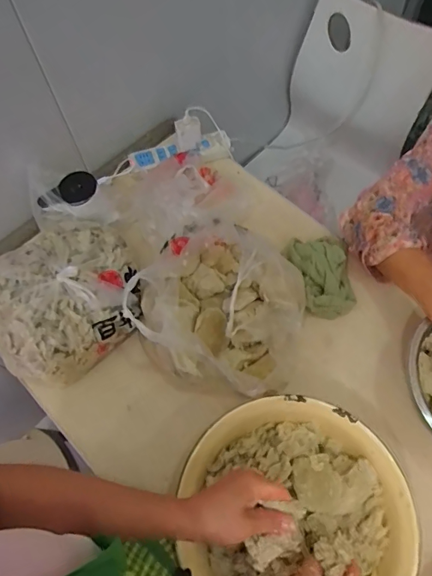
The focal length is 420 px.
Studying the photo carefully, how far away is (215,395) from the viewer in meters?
0.639

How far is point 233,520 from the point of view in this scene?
408mm

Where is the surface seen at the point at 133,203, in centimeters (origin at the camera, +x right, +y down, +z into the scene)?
(-13.8, -14.1, 70.5)

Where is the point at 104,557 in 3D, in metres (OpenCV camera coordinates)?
(-0.077, 0.187, 0.293)

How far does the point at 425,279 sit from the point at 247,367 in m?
0.275

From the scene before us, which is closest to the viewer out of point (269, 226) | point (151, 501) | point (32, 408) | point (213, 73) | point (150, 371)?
point (151, 501)

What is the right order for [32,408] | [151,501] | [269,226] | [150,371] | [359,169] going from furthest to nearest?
[359,169]
[32,408]
[269,226]
[150,371]
[151,501]

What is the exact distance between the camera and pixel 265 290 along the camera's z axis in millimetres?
592

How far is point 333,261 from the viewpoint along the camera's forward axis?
0.678 meters

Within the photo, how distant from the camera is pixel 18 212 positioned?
745 mm

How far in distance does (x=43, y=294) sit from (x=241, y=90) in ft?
3.745

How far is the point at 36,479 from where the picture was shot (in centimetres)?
39.6

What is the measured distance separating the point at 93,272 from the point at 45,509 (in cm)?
31.5

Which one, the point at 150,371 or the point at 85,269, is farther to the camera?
the point at 150,371

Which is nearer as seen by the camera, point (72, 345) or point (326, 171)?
point (72, 345)

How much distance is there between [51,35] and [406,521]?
107.7 cm

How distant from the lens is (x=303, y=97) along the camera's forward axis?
116.8cm

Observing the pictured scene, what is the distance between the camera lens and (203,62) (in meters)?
1.289

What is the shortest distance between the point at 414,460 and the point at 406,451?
0.046 feet

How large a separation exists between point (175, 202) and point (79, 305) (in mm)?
218

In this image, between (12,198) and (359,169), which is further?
(359,169)

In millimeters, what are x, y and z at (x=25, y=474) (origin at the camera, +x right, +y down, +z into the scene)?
(-178, 174, 395)

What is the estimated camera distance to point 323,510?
505mm
